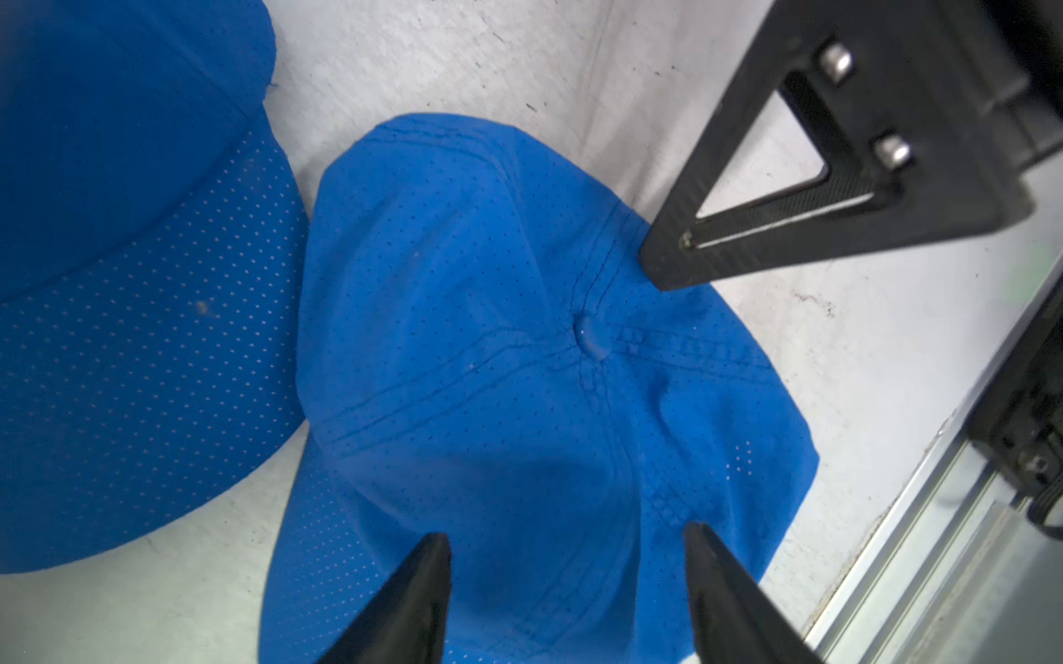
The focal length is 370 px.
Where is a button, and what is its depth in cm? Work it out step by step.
Location: (592, 337)
Edges: (583, 313), (601, 360)
Size in the image = √((601 - 583)² + (360 - 313)²) = 50 px
Physical size ≈ 1.8 cm
Distance = focal length × physical size / size in the image = 370 × 1.8 / 50 = 13.3 cm
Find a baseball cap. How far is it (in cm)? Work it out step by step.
Location: (622, 411)
Edges: (297, 382), (812, 444)
Size in the image = √((812 - 297)² + (444 - 382)²) = 519 px
Physical size ≈ 20.6 cm
Distance = focal length × physical size / size in the image = 370 × 20.6 / 519 = 14.7 cm
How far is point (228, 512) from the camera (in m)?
0.151
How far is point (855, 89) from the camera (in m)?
0.067
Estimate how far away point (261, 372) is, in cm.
13.7
